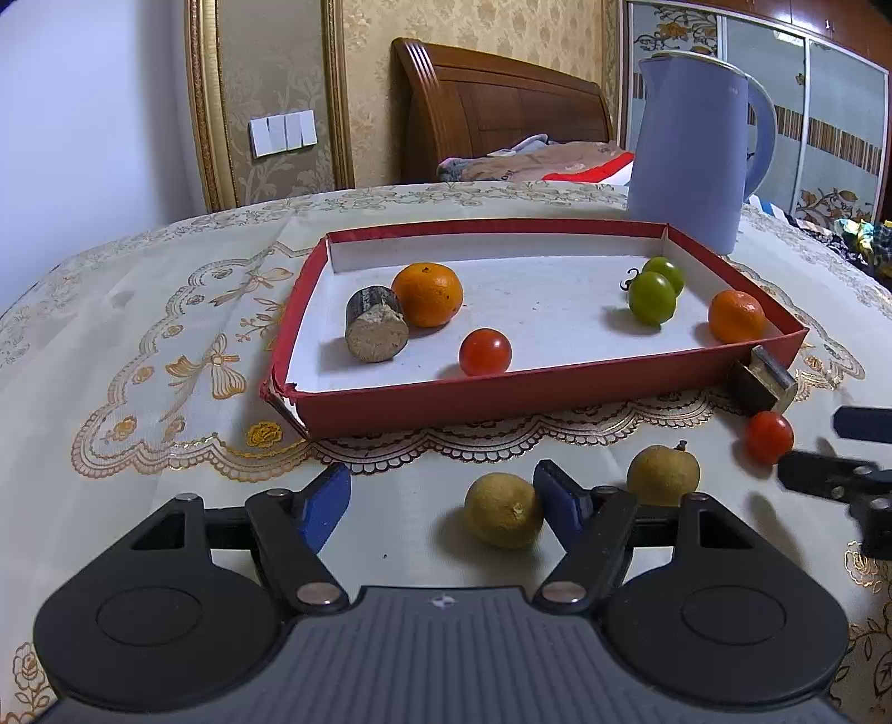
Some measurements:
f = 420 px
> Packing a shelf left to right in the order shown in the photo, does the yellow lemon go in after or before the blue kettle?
before
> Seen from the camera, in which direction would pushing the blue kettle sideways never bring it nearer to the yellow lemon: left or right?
right
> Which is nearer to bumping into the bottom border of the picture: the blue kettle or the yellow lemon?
the yellow lemon
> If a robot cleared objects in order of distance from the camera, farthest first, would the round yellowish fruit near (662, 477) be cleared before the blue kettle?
no
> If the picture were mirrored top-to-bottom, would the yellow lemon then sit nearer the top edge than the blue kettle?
yes
